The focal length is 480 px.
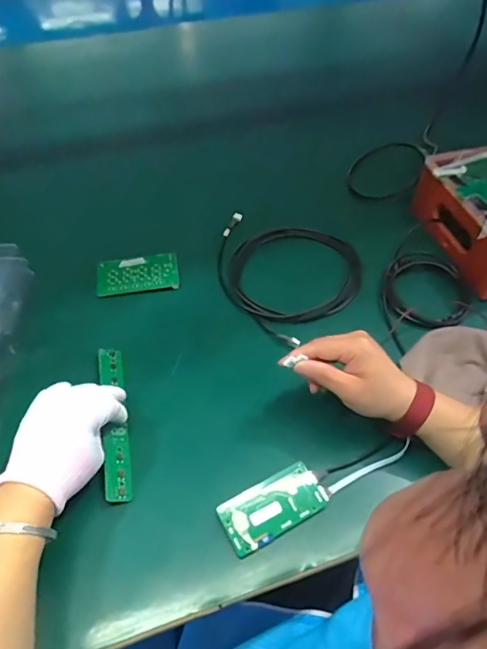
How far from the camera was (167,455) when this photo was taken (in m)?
0.49

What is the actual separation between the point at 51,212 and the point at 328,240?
0.66 m

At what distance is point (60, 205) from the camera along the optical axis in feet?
3.40

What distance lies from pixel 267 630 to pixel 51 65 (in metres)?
1.25

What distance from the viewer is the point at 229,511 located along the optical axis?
44.4cm

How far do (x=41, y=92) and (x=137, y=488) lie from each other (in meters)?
1.11

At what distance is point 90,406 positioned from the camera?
1.528 ft

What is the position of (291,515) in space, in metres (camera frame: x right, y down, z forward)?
(0.045, 0.178, 0.443)

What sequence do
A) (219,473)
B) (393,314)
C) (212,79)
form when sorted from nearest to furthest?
1. (219,473)
2. (393,314)
3. (212,79)

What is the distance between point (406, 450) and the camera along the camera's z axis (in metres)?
0.49

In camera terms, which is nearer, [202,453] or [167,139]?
[202,453]

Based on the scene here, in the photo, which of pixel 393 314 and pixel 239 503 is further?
pixel 393 314

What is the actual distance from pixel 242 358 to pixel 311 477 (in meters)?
0.17

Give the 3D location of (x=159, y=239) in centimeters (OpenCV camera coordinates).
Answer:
(-19.9, -20.1, 112.9)

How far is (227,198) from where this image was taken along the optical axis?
110.2cm

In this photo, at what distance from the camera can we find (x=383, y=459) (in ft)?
1.58

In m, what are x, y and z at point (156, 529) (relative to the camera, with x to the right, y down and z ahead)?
(-0.083, 0.195, 0.452)

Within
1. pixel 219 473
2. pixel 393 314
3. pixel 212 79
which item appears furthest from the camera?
pixel 212 79

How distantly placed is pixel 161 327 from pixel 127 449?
16.7 cm

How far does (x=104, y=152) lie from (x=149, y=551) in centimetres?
83.5

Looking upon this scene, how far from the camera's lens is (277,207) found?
1.05 m

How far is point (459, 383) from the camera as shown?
531mm

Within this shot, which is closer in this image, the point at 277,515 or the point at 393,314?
the point at 277,515
